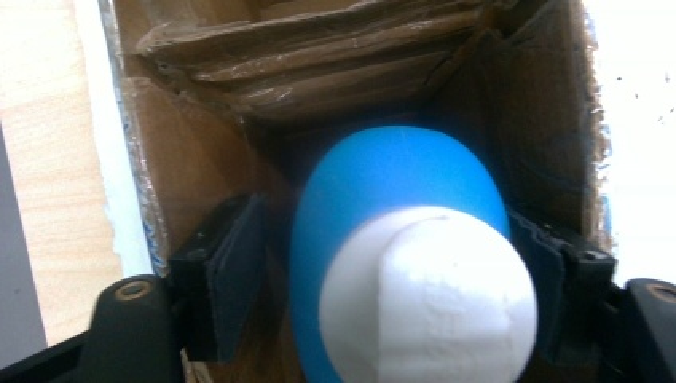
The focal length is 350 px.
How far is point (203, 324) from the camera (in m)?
0.07
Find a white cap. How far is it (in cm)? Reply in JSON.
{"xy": [428, 310], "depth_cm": 5.5}
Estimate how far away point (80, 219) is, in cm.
26.9
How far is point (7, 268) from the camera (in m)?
0.28
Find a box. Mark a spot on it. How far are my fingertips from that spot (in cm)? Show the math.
Where the fingertips would meet: at (367, 214), depth ≈ 11.4 cm
Box: at (254, 78), depth ≈ 12.1 cm
Forward = object depth - fingertip depth = 12.1 - 11.4 = 0.7 cm
Right of the fingertips ≈ -3.9 cm
Down from the fingertips ≈ -4.7 cm
Straight-line distance = sqrt(forward^2 + right^2 + down^2) = sqrt(0.7^2 + (-3.9)^2 + (-4.7)^2) = 6.1 cm
